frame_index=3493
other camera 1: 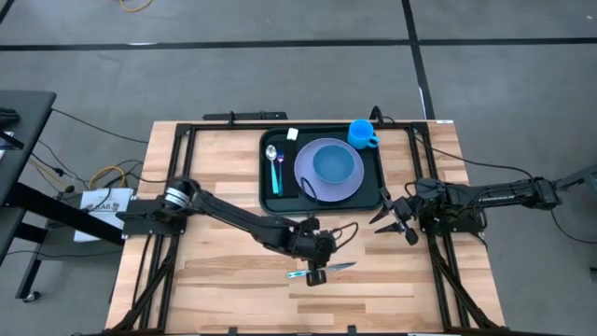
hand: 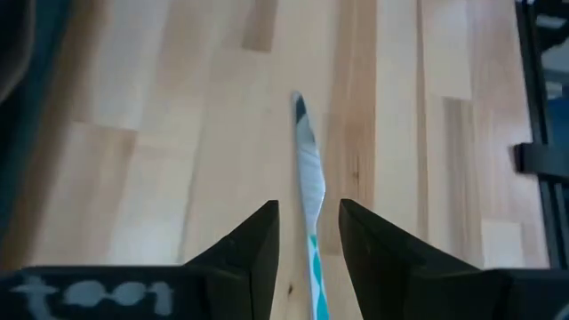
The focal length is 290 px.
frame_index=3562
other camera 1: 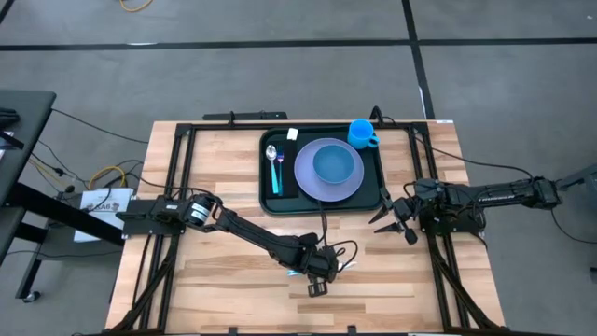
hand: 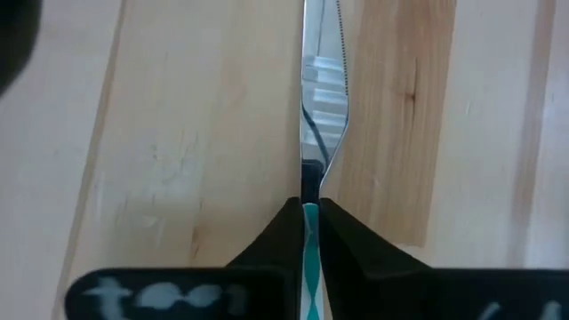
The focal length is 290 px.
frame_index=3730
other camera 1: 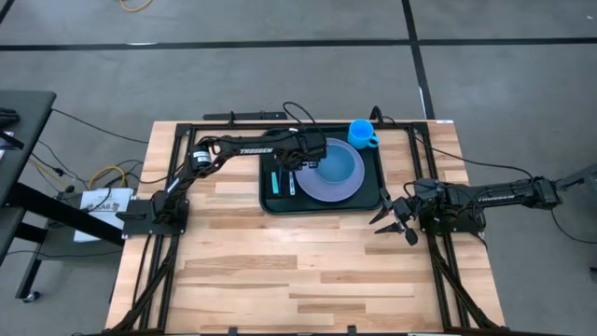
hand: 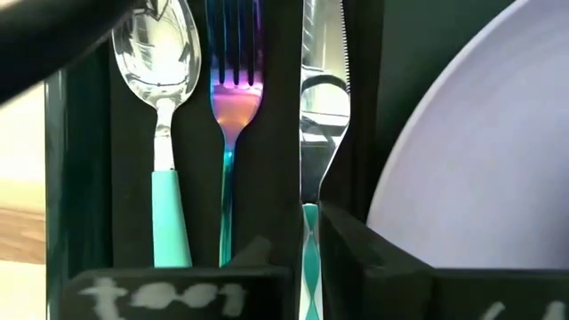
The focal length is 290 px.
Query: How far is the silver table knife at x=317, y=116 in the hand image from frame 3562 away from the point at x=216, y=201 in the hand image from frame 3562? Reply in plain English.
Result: The straight-line distance between the silver table knife at x=317, y=116 in the hand image from frame 3562 and the point at x=216, y=201 in the hand image from frame 3562 is 4.4cm.
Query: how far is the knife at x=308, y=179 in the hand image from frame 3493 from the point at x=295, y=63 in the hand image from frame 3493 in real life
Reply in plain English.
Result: The segment joining the point at x=295, y=63 in the hand image from frame 3493 and the knife at x=308, y=179 in the hand image from frame 3493 has a length of 9.0cm.
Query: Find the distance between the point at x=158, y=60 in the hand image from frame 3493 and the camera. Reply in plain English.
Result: The point at x=158, y=60 in the hand image from frame 3493 appears at a camera distance of 20.8cm.
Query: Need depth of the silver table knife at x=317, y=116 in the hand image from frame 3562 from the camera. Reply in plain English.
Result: Along the camera's viewing axis, the silver table knife at x=317, y=116 in the hand image from frame 3562 is 9.8cm out.
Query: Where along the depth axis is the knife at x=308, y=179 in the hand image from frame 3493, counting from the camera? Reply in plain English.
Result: Looking through the camera, the knife at x=308, y=179 in the hand image from frame 3493 is about 20.0cm away.
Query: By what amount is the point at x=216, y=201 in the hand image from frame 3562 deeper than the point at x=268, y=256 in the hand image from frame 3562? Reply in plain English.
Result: From the camera, the point at x=216, y=201 in the hand image from frame 3562 is more distant than the point at x=268, y=256 in the hand image from frame 3562 by 2.9cm.
